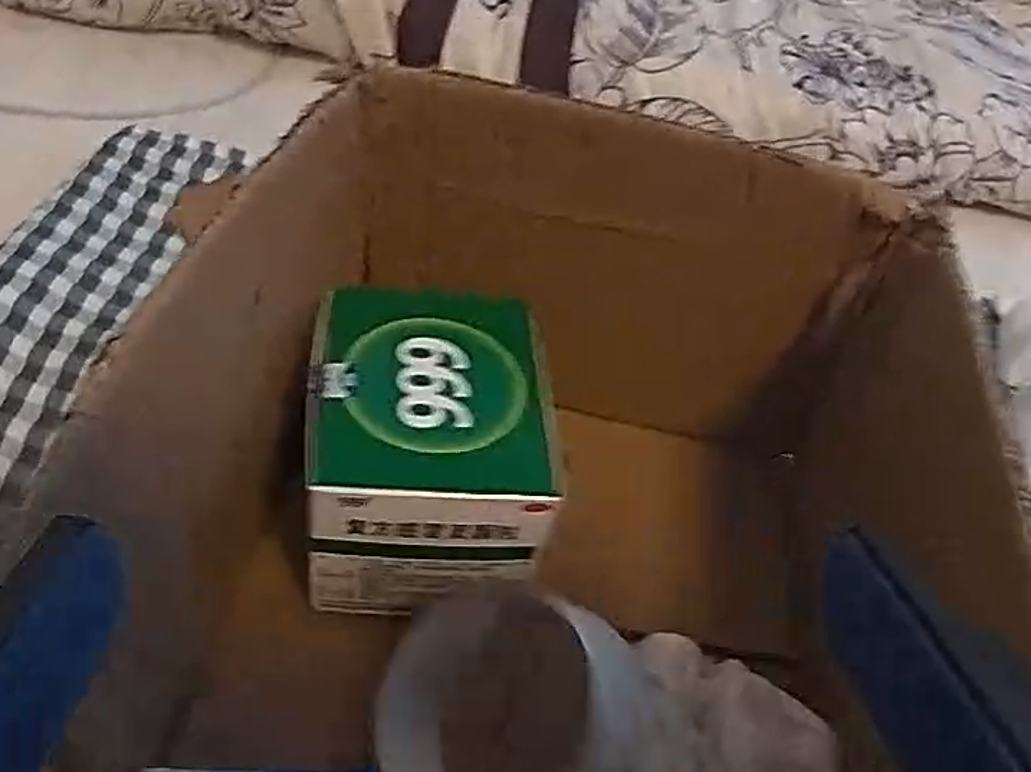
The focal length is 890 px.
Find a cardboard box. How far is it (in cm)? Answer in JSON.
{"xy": [427, 407], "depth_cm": 28.0}
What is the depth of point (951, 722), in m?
0.073
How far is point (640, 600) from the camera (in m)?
0.318
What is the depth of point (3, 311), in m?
0.385
